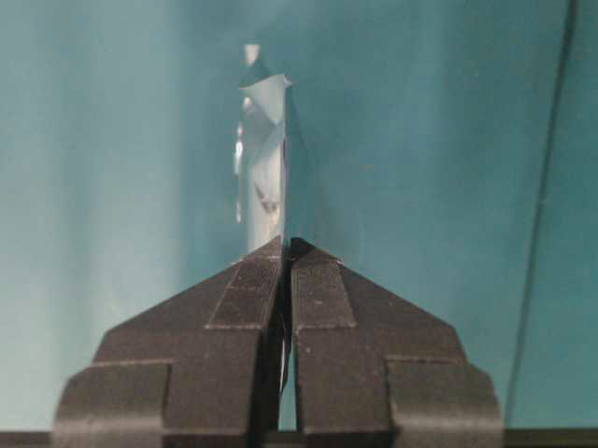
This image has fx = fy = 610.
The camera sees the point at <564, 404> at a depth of three hundred sixty-one millimetres.
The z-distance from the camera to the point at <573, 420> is three hundred sixty-five millimetres.
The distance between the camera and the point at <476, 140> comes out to three hundred ten millimetres.
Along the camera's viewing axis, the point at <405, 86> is three hundred millimetres out.
